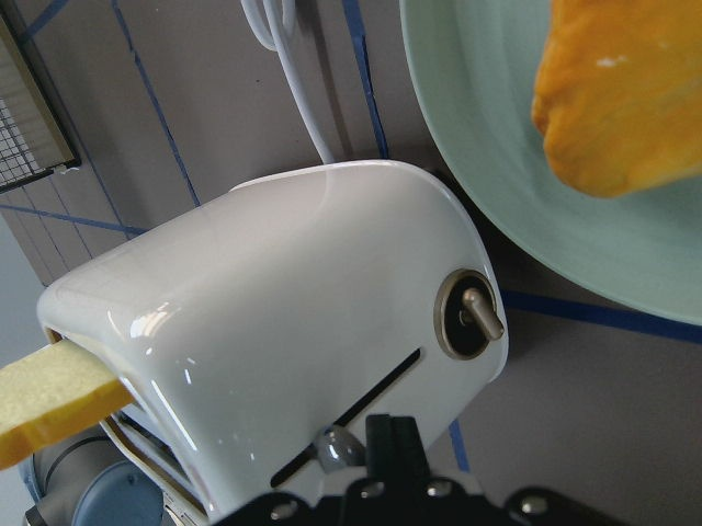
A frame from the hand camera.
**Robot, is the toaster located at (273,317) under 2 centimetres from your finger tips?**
nope

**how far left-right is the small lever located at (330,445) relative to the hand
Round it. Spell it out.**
left by two centimetres

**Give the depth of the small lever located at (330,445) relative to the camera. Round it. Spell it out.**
sixteen centimetres

